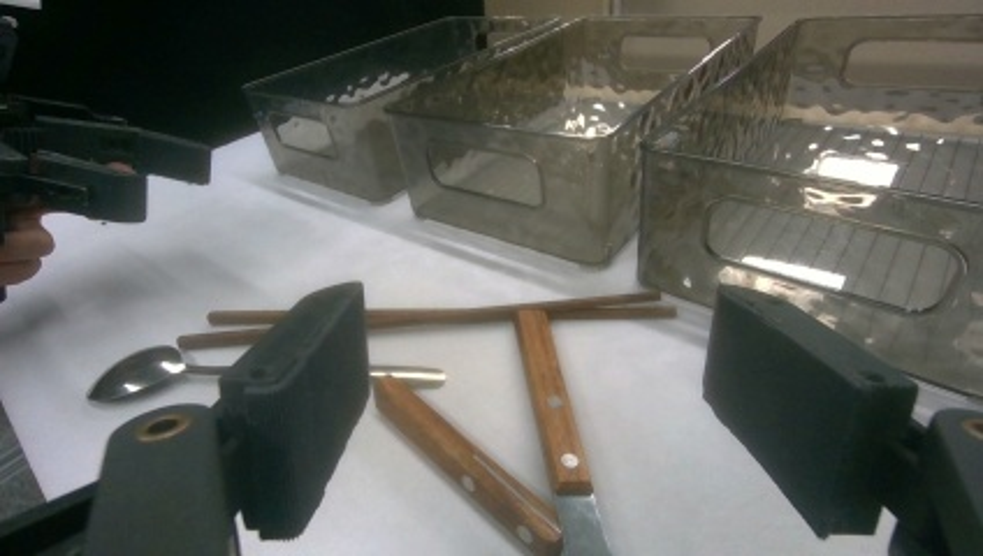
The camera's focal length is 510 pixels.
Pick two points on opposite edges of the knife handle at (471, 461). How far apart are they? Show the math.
Physical size ≈ 1.6 cm
Endpoints: (453, 481), (482, 450)
Size in pixels = sqrt((482 - 453)^2 + (481 - 450)^2) = 42 px
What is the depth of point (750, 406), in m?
0.073
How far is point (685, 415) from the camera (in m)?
0.197
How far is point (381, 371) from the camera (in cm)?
23.7
